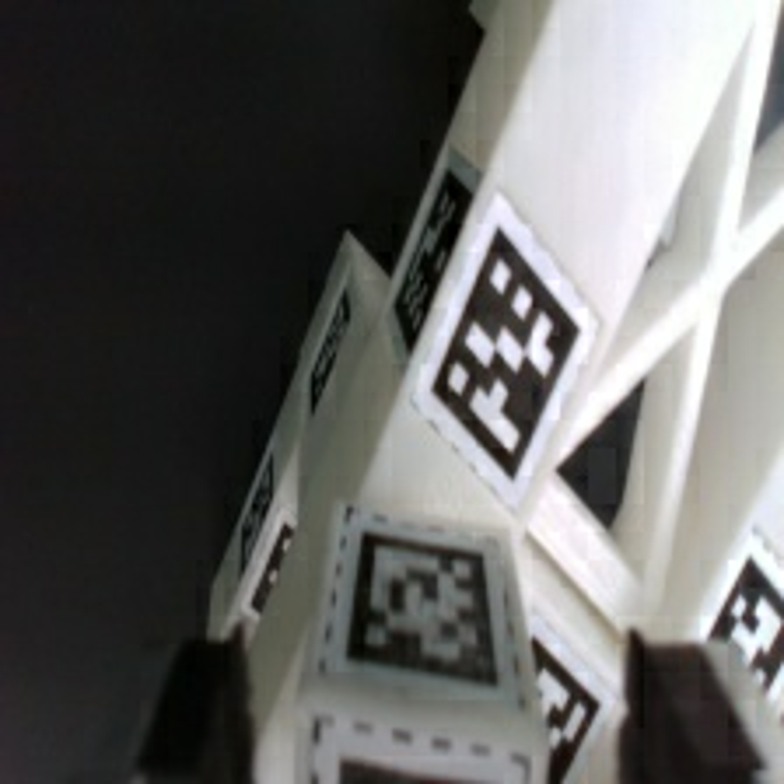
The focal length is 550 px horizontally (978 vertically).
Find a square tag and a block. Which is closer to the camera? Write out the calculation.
Square tag: pixel (512, 337), depth ≈ 9.5 cm
Block: pixel (421, 666), depth ≈ 7.0 cm
Depths: 7.0 < 9.5
Closer to the camera: block
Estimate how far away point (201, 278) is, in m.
0.18
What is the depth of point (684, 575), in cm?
12.2
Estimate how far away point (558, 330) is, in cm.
9.6
